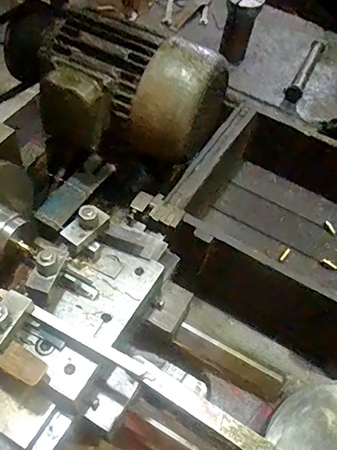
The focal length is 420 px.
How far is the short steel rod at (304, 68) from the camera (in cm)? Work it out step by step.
Endpoints: (323, 42), (287, 101)
True size ≈ 12.9 cm
Apparent size = √((323 - 287)² + (101 - 42)²) = 69 px
Distance = focal length × true size / apparent size = 420 × 12.9 / 69 = 78.5 cm
